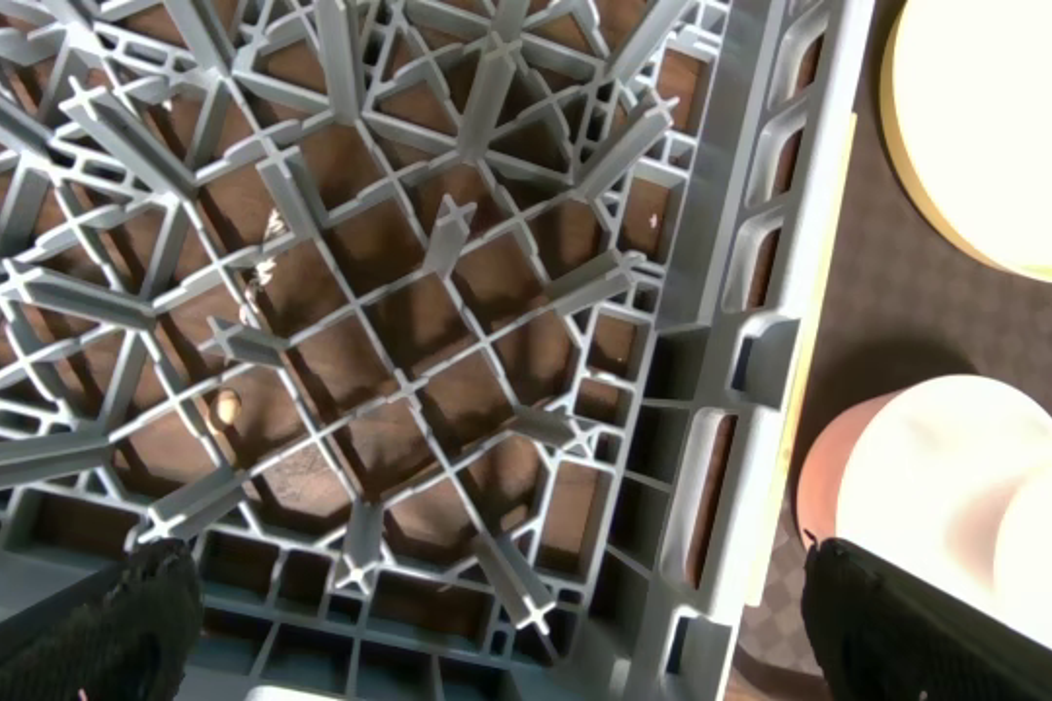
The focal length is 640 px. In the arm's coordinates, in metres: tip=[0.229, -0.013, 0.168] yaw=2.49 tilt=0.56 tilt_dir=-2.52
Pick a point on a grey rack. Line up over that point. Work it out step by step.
Grey rack: pixel (614, 631)
Where the gripper would land: (418, 463)
Offset right in the picture ≈ 0.076 m
Offset up in the picture ≈ -0.063 m
Picture right, in the arm's axes = (cos(yaw), sin(yaw)) = (cos(2.49), sin(2.49)) = (-0.795, 0.606)
Picture up, in the arm's axes = (-sin(yaw), cos(yaw)) = (-0.606, -0.795)
Move = offset right * picture right + offset up * picture up = 0.076 * (-0.795, 0.606) + (-0.063) * (-0.606, -0.795) = (-0.022, 0.096) m
Goal = tip + move = (0.229, -0.013) + (-0.022, 0.096) = (0.207, 0.083) m
Distance to move = sqrt((-0.022)^2 + 0.096^2) = 0.098 m
Lined up before the move (within 0.02 m)? 0.098 >= 0.02, so no
